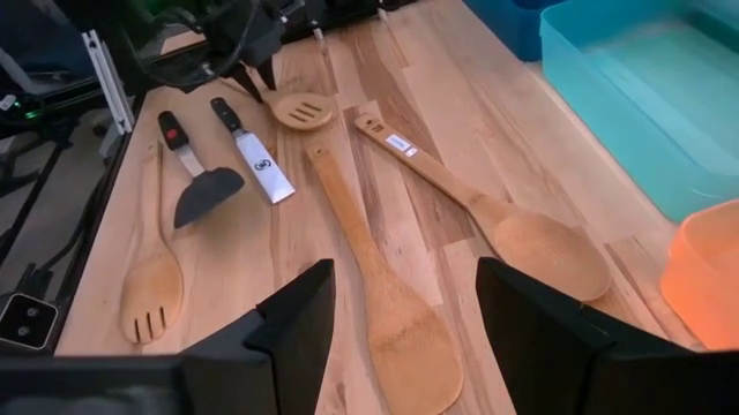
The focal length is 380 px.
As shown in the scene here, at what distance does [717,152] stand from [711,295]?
0.571ft

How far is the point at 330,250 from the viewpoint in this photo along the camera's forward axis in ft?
1.13

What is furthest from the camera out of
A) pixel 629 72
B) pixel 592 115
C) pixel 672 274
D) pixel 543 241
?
pixel 629 72

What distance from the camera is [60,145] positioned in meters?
2.29

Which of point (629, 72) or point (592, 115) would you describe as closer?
point (592, 115)

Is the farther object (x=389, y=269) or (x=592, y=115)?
(x=592, y=115)

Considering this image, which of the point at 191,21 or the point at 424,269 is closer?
the point at 424,269

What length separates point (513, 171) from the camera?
0.35 m

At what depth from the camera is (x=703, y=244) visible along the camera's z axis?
0.25 m

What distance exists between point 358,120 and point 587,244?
0.27 m

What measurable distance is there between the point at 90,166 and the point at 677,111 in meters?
2.54

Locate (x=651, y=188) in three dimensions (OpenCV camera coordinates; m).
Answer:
(0.221, -0.017, 0.298)

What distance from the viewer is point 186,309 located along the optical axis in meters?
0.34

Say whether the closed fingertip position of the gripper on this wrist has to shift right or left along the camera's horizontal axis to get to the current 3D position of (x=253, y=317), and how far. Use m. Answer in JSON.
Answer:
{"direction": "left", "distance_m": 0.034}

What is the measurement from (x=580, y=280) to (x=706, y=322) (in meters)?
0.07

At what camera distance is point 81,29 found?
53.3 centimetres

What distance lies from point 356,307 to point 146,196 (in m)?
0.31

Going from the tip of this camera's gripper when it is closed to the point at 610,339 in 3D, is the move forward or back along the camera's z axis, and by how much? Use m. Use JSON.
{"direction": "back", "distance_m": 0.048}

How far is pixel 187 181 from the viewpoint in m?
0.45

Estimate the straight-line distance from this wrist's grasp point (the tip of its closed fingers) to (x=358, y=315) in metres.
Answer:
0.20

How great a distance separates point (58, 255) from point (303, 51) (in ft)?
1.37

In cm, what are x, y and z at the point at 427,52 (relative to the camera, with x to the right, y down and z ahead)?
(6.9, -21.3, 50.5)

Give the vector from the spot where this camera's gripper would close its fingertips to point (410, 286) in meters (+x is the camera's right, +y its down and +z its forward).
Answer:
(0.017, 0.045, 0.195)

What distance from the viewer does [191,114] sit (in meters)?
0.54

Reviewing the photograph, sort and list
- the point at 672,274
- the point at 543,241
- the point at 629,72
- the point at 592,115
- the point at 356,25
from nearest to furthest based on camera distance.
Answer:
the point at 672,274
the point at 543,241
the point at 592,115
the point at 629,72
the point at 356,25

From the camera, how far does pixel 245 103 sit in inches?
20.85

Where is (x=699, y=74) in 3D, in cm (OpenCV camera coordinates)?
(32.1, -13.5, 37.0)
